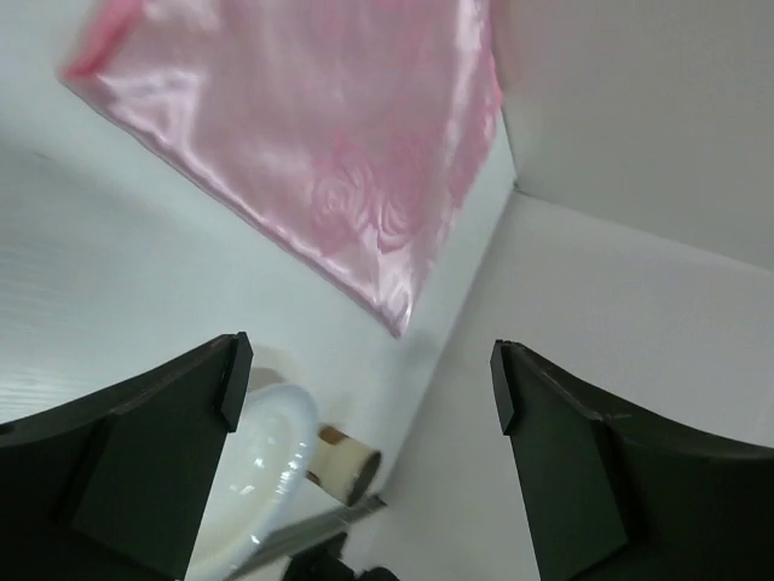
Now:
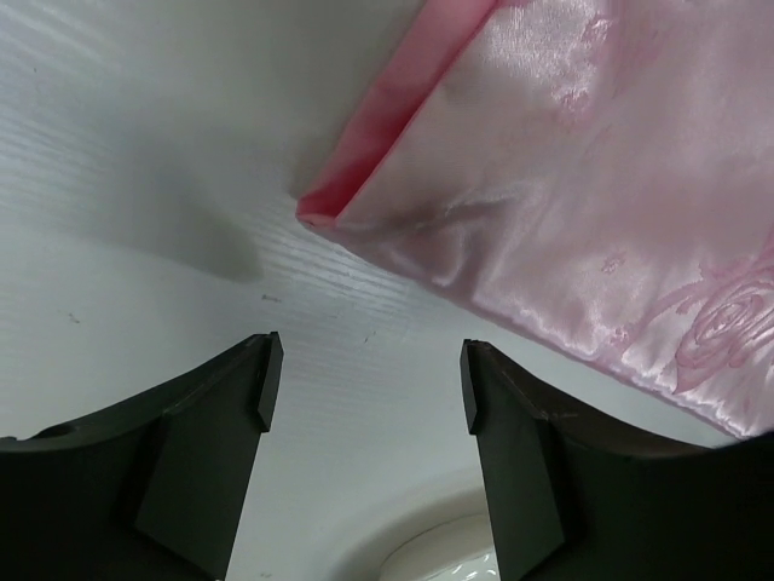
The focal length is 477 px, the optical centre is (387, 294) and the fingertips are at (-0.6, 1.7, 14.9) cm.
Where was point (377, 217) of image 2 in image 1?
[118, 85]
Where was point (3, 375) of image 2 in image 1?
out of view
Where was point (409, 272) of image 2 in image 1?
[142, 130]
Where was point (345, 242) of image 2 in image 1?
[99, 101]
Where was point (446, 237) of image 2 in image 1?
[160, 107]
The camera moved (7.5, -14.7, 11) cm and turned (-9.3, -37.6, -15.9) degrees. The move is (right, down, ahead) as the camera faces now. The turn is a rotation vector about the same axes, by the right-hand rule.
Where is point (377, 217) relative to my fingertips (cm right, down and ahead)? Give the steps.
Match in image 1: (118, 85)
Lens distortion: small
Without the rotation = (118, 85) rotated by (9.3, 37.6, 15.9) degrees = (521, -14)
Disparity in y = -14 - 217 = -231 px
Pixels from centre = -14 - 294 = -308 px
Depth = (focal length * move down - pixels from centre * move ahead) / disparity = (477 * (-14.7) - (-308) * 11) / (-231) = (-7011.9 - (-3388)) / (-231) = -3623.9 / (-231) = 15.7 cm
Right of the camera = (x - centre x) * depth / focal length = (377 - 387) * 15.7 / 477 = -0.3 cm
Down from the camera = (y - centre y) * depth / focal length = (217 - 294) * 15.7 / 477 = -2.5 cm
From the fingertips = (right, down, depth) - fingertips = (-0.3, -2.5, 15.7) - (-0.6, 1.7, 14.9) = (0.3, -4.2, 0.8) cm
Between the fingers? no
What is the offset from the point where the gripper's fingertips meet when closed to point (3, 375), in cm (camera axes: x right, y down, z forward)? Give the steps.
Match in image 1: out of view, so can't triangulate
Depth by eye ~ 15.3 cm
Right of the camera ~ -12.5 cm
Down from the camera ~ 2.6 cm
From the fingertips = (right, down, depth) - fingertips = (-12.5, 2.6, 15.3) - (-0.6, 1.7, 14.9) = (-11.9, 0.9, 0.4) cm
Between the fingers? no
